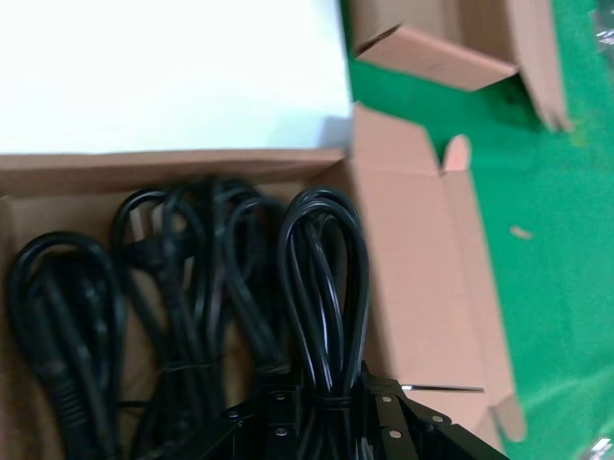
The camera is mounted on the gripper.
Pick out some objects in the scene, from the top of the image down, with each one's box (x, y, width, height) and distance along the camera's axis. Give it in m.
brown cardboard box: [350, 0, 220, 129], 0.420 m
brown cardboard box: [0, 105, 523, 355], 0.300 m

